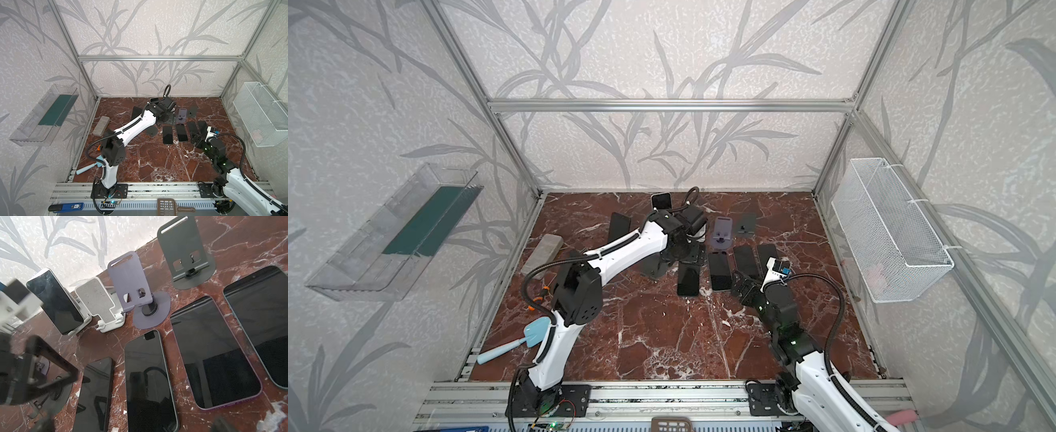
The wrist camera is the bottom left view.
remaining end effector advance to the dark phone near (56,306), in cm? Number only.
33.1
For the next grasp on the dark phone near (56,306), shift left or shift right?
left
